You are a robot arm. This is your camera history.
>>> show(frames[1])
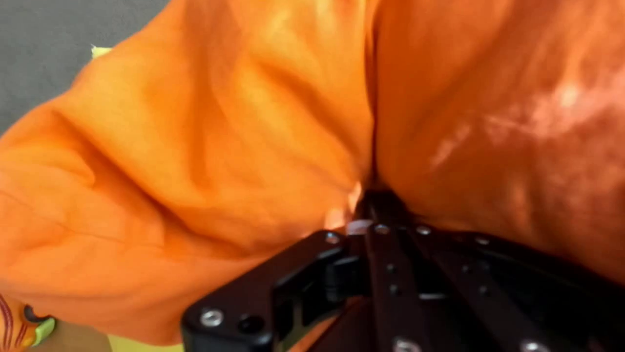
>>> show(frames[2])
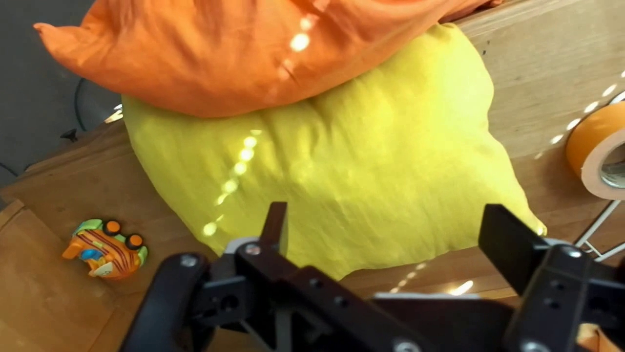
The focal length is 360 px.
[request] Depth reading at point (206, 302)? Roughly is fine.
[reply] Estimated at 4 inches.
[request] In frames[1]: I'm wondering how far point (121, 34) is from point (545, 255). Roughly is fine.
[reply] Around 53 inches, point to point.
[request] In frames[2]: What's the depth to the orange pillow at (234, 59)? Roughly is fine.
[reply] Its depth is about 12 inches.
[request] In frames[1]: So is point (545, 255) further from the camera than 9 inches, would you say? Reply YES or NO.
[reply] NO
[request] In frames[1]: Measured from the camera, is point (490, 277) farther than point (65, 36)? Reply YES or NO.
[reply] NO
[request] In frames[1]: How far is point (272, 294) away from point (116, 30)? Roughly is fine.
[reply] Straight line: 52 inches.
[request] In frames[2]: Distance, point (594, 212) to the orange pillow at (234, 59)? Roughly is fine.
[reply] ~22 inches
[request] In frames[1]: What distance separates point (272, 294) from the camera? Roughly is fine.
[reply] Roughly 4 inches.
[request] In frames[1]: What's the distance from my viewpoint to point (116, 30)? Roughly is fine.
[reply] The depth is 45 inches.
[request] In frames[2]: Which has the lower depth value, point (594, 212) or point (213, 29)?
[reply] Point (213, 29) is closest.
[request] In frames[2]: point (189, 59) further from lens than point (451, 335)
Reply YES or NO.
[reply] YES
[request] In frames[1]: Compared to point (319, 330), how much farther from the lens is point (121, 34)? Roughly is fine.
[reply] 41 inches.
